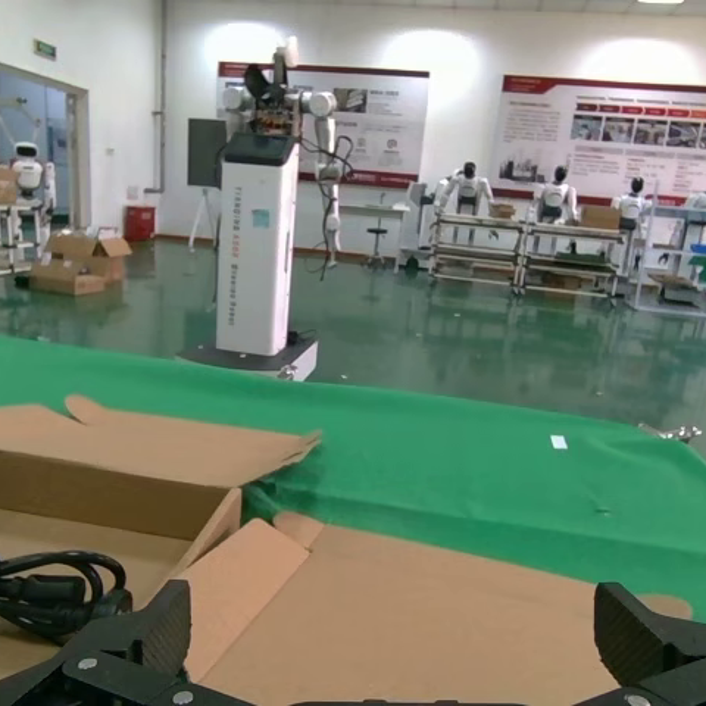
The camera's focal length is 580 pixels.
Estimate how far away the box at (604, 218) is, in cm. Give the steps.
Real span ≈ 38.0 cm
Edges: (581, 215), (620, 220)
Apparent span = √((620 − 581)² + (220 − 215)²) = 39 px
Depth = focal length × real span ÷ apparent span = 580 × 38.0 ÷ 39 = 565.1 cm
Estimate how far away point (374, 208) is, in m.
6.461
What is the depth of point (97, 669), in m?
0.105
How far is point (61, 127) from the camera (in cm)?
605.1
